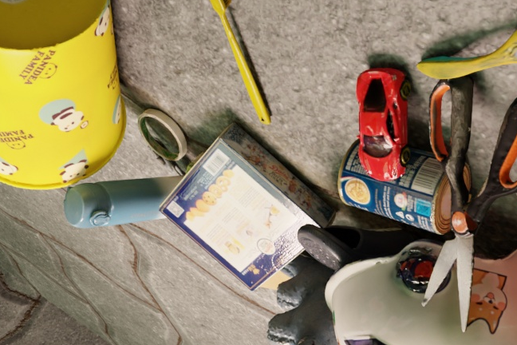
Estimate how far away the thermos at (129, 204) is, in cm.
104.5
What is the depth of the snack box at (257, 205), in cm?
98.7
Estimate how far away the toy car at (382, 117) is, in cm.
68.3
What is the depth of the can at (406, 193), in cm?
73.3
